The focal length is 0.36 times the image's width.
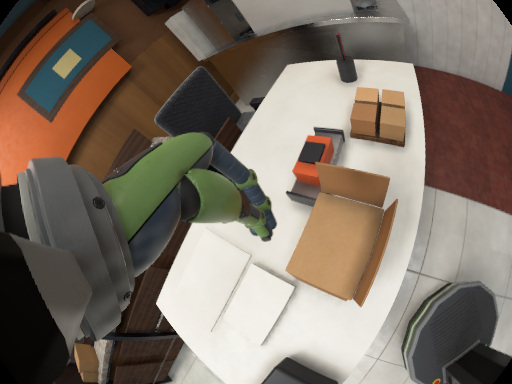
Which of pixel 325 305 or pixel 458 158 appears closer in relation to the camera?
pixel 325 305

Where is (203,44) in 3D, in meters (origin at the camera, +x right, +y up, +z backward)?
(-0.626, 1.758, -1.635)

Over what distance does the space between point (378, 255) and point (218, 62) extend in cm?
231.2

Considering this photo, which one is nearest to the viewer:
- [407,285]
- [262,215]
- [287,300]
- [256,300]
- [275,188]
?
[262,215]

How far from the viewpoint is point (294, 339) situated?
0.388 meters

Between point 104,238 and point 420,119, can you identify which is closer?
point 104,238

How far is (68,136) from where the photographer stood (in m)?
1.027

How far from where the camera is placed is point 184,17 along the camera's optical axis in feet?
4.288

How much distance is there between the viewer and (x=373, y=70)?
64.6 centimetres

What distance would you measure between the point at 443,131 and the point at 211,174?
6.185 feet

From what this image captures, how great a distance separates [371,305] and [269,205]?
0.421m

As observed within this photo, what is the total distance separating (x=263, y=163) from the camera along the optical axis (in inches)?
28.54

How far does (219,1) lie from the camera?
3.840 feet

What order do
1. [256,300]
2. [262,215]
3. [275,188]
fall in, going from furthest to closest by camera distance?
[275,188] → [256,300] → [262,215]

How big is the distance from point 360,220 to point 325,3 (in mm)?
1544

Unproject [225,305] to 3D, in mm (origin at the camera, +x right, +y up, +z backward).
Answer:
(-102, -381, -530)

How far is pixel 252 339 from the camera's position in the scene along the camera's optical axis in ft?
1.387

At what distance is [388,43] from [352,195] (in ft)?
4.480

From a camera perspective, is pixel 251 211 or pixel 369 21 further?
pixel 369 21

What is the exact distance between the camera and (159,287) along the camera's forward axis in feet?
3.030

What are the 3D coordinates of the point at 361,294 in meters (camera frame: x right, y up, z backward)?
(0.176, -0.171, -0.238)

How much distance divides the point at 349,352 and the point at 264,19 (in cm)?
211.5

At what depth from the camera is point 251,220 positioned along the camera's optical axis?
15.0 cm
